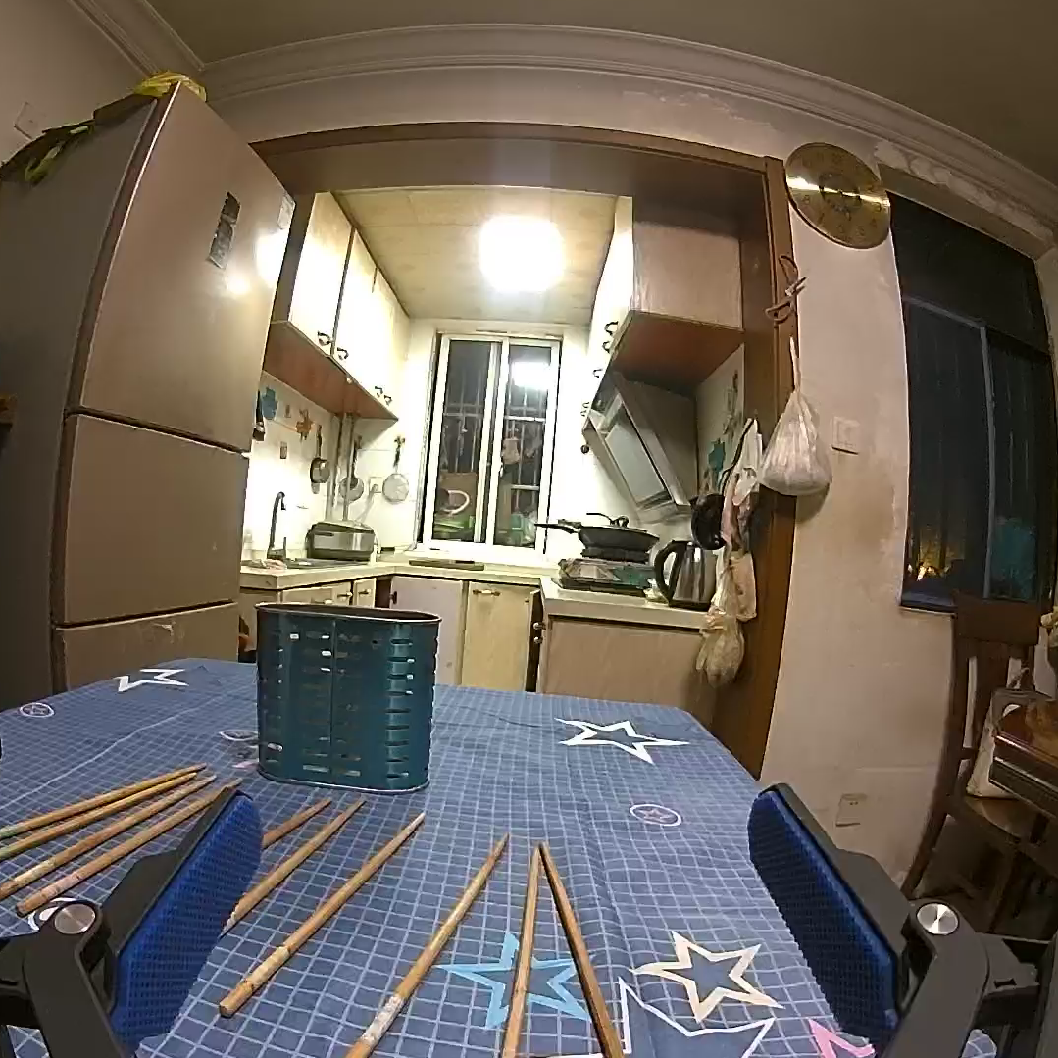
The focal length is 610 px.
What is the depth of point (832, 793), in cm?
140.6
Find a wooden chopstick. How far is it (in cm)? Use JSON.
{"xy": [342, 895], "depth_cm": 29.7}
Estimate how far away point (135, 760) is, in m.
0.443
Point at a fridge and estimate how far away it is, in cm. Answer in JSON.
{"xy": [124, 276], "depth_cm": 76.1}
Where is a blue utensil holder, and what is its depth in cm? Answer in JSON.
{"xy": [347, 679], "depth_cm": 45.1}
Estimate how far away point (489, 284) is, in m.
2.901
